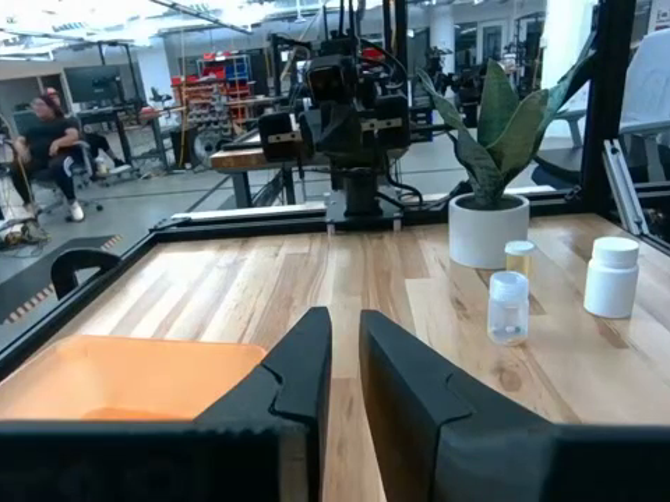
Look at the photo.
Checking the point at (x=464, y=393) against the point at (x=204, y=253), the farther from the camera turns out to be the point at (x=204, y=253).
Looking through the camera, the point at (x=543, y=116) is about five hundred millimetres away.
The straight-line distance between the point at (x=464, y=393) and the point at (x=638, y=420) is three hundred forty millimetres.
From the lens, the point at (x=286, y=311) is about five hundred thirty-eight millimetres away.
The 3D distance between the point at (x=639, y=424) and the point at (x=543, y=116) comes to three hundred twenty millimetres.
